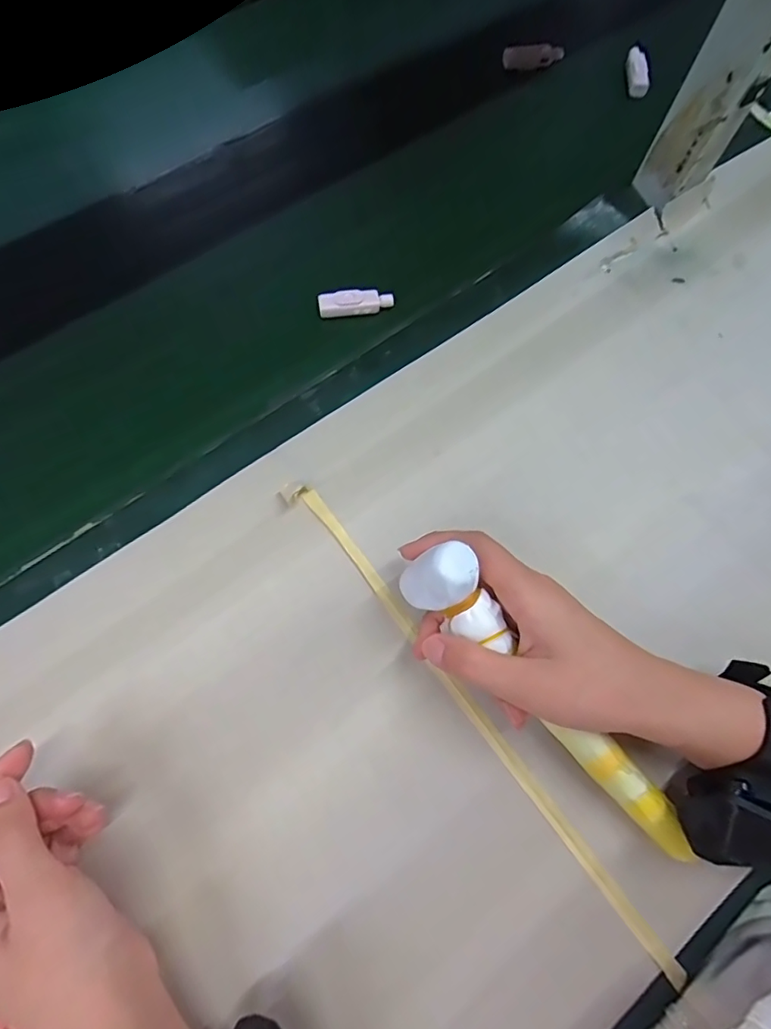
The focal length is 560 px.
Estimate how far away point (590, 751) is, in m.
0.280
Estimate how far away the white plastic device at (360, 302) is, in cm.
42.6
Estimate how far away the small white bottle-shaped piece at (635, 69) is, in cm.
53.2
